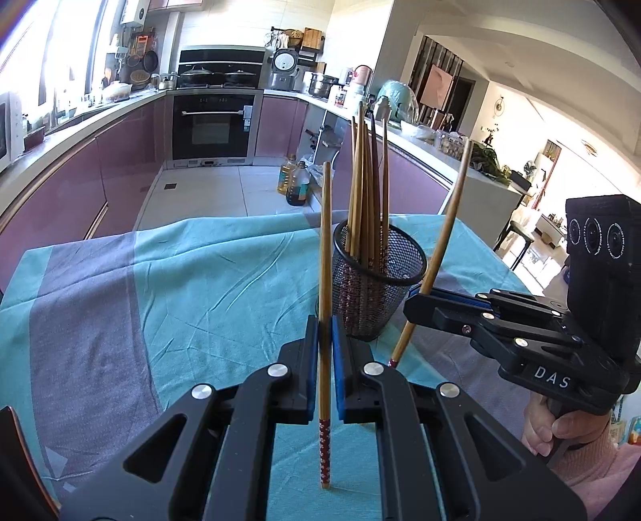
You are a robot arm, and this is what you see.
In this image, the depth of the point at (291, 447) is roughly 146 mm.
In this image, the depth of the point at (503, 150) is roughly 3468 mm.
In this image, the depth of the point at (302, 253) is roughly 316 mm.
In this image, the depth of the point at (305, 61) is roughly 2050 mm.
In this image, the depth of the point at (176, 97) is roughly 1510 mm.
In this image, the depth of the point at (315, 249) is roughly 329 mm.
